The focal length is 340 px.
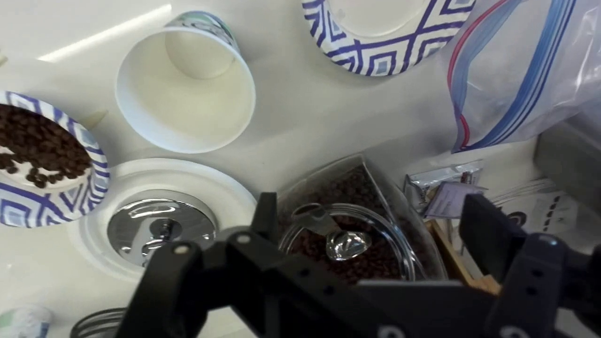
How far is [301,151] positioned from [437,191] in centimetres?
19.4

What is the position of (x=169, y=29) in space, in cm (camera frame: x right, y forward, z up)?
(-7.7, 19.8, 8.1)

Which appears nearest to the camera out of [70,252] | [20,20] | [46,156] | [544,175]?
[20,20]

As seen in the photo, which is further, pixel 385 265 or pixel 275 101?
pixel 275 101

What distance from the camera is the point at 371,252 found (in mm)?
316

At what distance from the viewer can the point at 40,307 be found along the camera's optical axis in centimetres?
50.6

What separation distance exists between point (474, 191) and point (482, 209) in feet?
1.205

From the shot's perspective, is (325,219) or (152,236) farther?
(152,236)

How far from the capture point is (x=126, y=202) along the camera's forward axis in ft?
1.321

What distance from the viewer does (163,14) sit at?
297 mm

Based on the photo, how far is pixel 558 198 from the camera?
514 millimetres

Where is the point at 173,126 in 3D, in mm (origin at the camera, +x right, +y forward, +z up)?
(-97, 257, 33)

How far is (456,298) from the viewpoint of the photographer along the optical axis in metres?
0.090

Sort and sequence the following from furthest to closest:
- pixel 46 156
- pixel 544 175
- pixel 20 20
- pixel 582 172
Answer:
pixel 544 175 > pixel 582 172 > pixel 46 156 > pixel 20 20

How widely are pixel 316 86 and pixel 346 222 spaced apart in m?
0.143

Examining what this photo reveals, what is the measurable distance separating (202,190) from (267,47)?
18.8 cm

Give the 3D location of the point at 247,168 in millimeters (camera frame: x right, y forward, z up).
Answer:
(-67, 408, 2)

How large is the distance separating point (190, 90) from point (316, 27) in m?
0.132

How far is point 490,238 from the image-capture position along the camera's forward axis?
0.134 metres

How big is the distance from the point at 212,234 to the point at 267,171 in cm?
11.4

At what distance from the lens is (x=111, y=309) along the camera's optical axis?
53.4 cm

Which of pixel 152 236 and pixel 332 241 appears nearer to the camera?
pixel 332 241

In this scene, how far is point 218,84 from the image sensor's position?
32.7 cm
